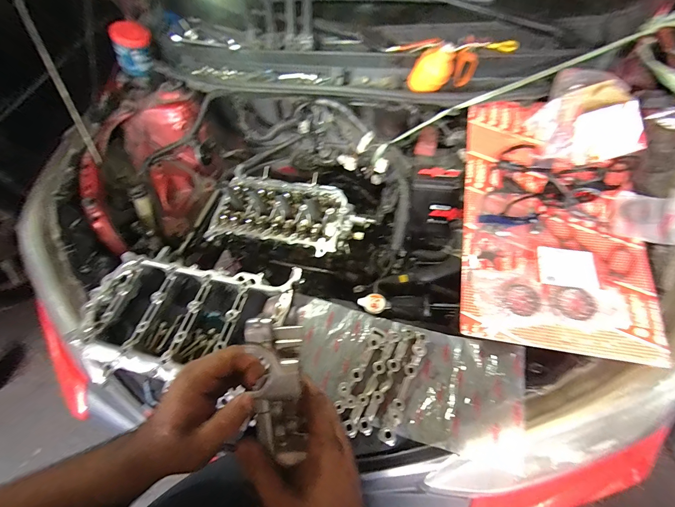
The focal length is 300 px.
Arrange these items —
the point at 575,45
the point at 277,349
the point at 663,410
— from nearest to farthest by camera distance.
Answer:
the point at 277,349, the point at 663,410, the point at 575,45

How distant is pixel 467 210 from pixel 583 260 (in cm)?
20.5

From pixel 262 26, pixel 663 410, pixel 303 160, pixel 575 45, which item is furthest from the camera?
pixel 303 160

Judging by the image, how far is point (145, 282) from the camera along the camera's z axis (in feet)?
2.093

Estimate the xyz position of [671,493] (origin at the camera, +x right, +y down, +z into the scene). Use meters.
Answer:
(1.178, 0.845, 1.044)

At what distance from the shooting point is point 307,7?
0.724 m

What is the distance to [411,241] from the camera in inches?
30.10

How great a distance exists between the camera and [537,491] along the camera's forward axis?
47.7 cm

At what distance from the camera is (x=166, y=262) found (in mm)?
669

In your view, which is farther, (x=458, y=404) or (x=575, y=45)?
(x=575, y=45)

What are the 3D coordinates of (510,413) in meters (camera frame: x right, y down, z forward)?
(0.261, 0.241, 0.448)

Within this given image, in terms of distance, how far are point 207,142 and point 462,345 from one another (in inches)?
40.53

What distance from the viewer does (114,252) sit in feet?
2.563

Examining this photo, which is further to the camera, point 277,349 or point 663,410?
point 663,410

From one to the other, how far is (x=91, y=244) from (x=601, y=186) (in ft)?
3.738

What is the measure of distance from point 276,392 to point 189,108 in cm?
103.7

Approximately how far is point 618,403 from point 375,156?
656mm

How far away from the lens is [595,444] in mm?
453

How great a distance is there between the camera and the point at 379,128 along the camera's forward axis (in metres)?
1.011

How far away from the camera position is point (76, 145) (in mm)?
846

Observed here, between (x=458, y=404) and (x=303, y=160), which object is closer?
(x=458, y=404)

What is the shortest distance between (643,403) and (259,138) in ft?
3.642

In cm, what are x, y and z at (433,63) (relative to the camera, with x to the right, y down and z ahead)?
(20.2, -39.7, 62.0)
